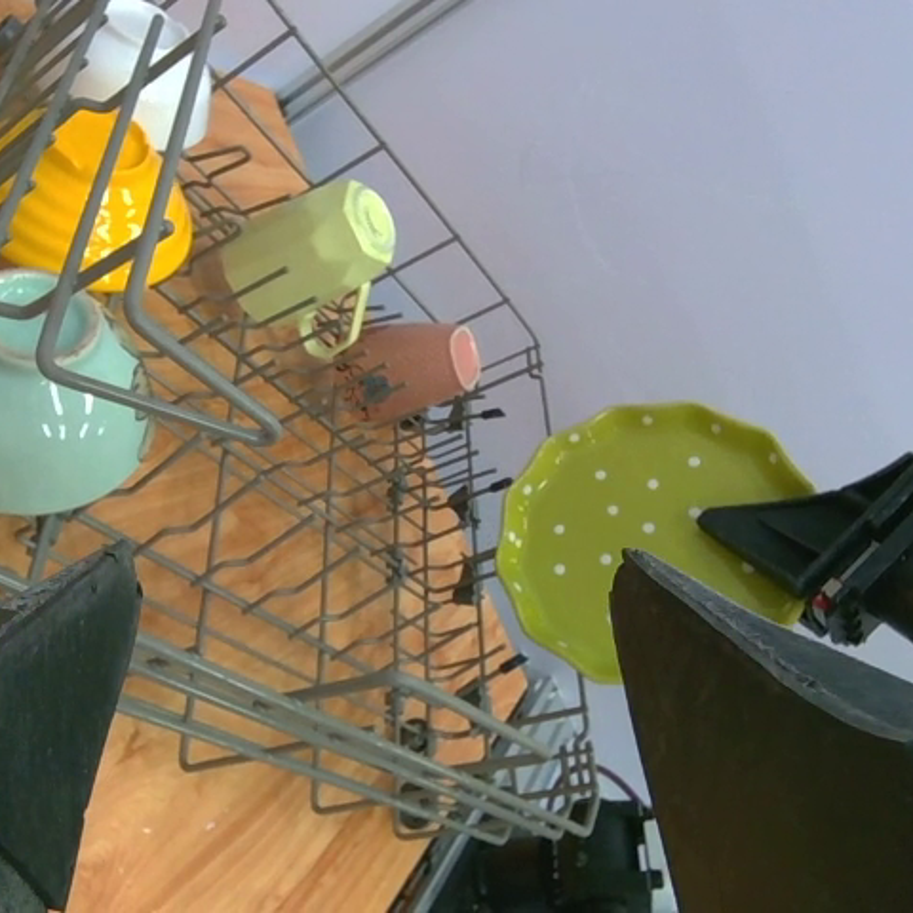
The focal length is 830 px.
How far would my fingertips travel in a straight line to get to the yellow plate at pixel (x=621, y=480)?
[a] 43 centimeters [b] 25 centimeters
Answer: [a] 43 centimeters
